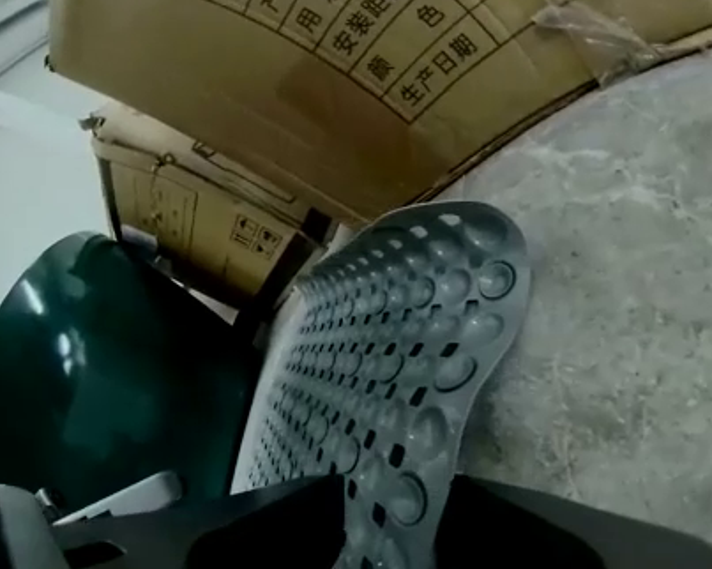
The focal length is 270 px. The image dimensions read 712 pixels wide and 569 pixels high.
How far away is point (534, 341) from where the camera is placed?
93mm

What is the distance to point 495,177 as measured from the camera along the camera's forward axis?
18.0 cm

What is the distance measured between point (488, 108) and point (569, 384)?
0.19 m

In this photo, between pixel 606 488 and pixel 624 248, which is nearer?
pixel 606 488

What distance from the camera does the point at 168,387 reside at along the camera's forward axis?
433 mm

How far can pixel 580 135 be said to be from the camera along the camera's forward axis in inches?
5.09

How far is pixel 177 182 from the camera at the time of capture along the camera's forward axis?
1.522 feet

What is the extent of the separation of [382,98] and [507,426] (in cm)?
22.1

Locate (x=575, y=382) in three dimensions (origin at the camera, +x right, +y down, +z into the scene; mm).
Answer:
(77, 31, 71)

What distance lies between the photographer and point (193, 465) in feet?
1.29

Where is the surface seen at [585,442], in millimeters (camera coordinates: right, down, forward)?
(73, 48, 57)

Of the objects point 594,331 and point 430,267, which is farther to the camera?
point 430,267

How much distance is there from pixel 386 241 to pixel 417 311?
48 mm

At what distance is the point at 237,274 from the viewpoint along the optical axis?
2.233 ft

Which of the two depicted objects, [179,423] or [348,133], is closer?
[348,133]

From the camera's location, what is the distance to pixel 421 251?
0.477ft

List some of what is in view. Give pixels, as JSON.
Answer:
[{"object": "mat", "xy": [396, 352]}]

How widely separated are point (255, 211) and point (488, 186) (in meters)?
0.43
